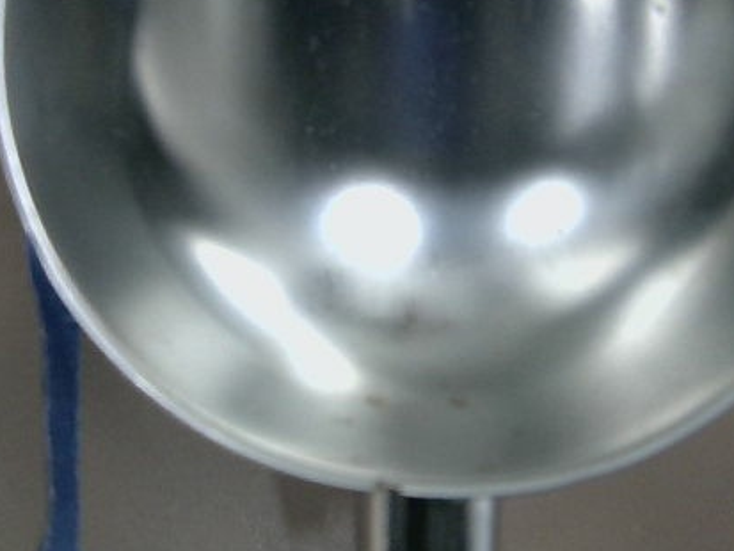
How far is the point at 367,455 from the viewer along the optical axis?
3.98 inches

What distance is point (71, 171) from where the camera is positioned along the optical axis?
10.7cm

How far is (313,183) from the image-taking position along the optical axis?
12.1 centimetres

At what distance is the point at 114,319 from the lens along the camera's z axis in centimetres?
10.2

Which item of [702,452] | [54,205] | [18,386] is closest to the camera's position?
[54,205]

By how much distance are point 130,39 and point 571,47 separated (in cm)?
6.4

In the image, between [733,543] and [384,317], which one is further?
[733,543]

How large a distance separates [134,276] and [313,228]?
27 millimetres

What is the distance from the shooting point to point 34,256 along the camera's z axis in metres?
0.15

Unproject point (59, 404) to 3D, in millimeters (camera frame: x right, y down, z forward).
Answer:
(-60, 25, 159)

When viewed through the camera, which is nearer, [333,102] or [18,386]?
[333,102]

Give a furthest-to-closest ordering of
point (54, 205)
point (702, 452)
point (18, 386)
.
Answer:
point (702, 452)
point (18, 386)
point (54, 205)

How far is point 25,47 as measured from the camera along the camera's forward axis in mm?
105

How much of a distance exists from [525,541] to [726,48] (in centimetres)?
11.1

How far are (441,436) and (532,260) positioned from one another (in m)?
0.03

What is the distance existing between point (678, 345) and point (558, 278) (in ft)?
0.06

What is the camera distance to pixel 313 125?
12.2cm

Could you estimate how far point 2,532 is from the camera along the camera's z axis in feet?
0.55

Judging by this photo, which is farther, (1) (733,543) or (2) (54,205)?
(1) (733,543)

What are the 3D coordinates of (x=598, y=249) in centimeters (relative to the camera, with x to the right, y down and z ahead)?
(3.4, -0.4, 12.1)

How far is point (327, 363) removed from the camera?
0.11m

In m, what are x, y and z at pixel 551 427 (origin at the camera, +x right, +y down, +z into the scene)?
(0.024, 0.019, 0.107)

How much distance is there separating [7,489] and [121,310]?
8.3 cm
